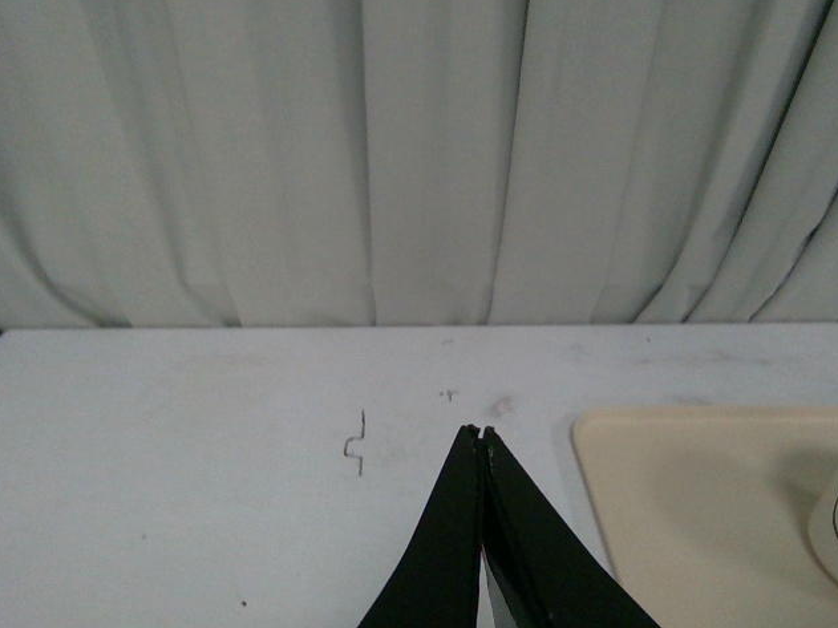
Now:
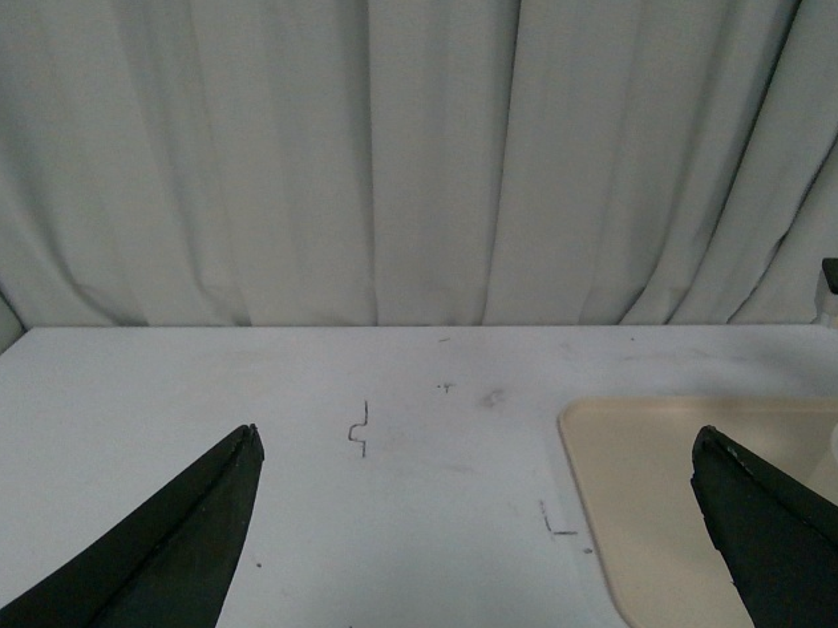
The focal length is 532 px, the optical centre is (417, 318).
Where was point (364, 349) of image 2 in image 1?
[361, 353]
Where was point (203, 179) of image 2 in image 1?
[184, 171]
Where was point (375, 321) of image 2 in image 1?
[373, 321]
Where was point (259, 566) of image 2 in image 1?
[244, 604]
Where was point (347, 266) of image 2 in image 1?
[342, 263]
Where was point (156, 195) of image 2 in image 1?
[132, 189]
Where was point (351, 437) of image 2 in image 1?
[346, 452]
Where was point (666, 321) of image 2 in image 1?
[684, 319]
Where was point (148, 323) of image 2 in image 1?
[130, 324]
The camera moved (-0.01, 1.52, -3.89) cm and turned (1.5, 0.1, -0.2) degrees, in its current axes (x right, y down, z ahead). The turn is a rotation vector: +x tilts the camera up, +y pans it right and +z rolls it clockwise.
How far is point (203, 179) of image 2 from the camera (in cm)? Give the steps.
In image 1: (184, 171)
Lens distortion: small
With the camera's turn undone = (184, 171) rotated by (-1.5, -0.1, 0.2) degrees = (185, 185)
Disparity in x = 185 - 203 = -18 px
Pixels from centre = 185 - 417 = -232 px
Depth = (focal length * move right - pixels from centre * move ahead) / disparity = (532 * (-0.01) - (-232) * (-3.89)) / (-18) = (-5.32 - 902.48) / (-18) = -907.8 / (-18) = 50.4 cm
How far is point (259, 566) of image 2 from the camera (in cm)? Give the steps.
In image 1: (244, 604)
Lens distortion: small
With the camera's turn undone = (244, 604) rotated by (-1.5, -0.1, 0.2) degrees = (239, 622)
Disparity in y = 622 - 566 = 56 px
Pixels from centre = 622 - 318 = 304 px
Depth = (focal length * move down - pixels from centre * move ahead) / disparity = (532 * 1.52 - 304 * (-3.89)) / 56 = (808.64 - (-1182.56)) / 56 = 1991.2 / 56 = 35.6 cm
